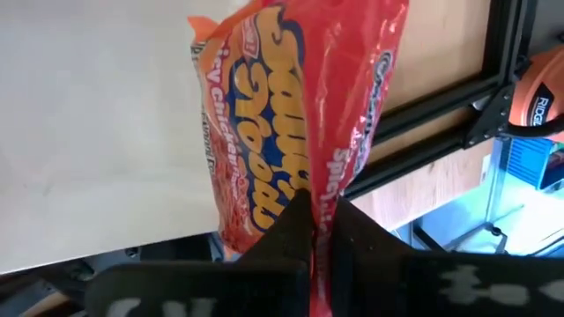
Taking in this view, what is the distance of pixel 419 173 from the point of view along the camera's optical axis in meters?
0.33

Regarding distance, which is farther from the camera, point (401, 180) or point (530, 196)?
point (530, 196)

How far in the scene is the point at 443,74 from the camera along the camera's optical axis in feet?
0.95

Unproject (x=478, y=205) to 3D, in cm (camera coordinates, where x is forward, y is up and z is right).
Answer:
(183.8, -31.5, 128.3)

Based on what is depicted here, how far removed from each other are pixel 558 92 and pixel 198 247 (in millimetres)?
1695

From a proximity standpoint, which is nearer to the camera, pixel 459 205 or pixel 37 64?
pixel 37 64

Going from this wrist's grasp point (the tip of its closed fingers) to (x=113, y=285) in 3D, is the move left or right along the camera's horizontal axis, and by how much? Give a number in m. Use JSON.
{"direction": "left", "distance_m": 0.031}

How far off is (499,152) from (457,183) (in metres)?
1.67

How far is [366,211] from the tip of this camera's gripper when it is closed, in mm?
248

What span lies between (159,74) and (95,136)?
2.62 inches

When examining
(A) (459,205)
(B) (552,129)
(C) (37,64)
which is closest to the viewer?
(C) (37,64)

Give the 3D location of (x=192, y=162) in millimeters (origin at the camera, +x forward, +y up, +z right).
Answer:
(242, -4, -76)

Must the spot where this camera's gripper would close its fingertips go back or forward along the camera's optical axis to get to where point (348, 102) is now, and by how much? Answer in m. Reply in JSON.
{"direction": "back", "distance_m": 0.037}

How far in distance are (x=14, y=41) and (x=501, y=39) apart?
0.39 m

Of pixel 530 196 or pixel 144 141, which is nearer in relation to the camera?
pixel 144 141

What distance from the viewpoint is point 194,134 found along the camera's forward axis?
23.1 centimetres

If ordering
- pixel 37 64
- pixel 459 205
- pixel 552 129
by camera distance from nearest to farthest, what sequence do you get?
pixel 37 64, pixel 552 129, pixel 459 205

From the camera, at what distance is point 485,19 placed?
275 mm

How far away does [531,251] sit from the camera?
2439 mm

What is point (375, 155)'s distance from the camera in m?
0.29

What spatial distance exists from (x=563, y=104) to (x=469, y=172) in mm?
1369

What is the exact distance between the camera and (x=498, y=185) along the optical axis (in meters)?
1.81

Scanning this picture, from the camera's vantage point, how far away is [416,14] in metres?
0.25

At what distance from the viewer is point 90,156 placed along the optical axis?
0.701 ft

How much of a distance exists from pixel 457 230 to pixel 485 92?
1936 millimetres

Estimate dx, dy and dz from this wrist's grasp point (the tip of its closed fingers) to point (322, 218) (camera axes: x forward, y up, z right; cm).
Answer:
(-2.9, 0.1, 0.1)

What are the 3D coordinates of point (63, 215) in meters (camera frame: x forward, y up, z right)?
(0.226, -0.047, -0.175)
